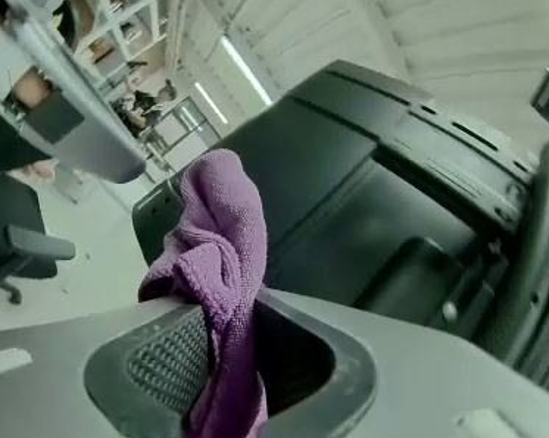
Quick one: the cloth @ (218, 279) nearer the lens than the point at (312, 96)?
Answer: yes
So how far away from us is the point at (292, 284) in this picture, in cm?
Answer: 29.7 cm or so.
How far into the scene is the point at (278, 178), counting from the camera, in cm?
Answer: Close to 37.2 cm.
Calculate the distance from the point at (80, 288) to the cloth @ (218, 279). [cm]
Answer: Estimated: 192.2 cm.
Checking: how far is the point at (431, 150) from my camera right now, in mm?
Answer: I'd estimate 251 mm.
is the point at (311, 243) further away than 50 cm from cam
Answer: no
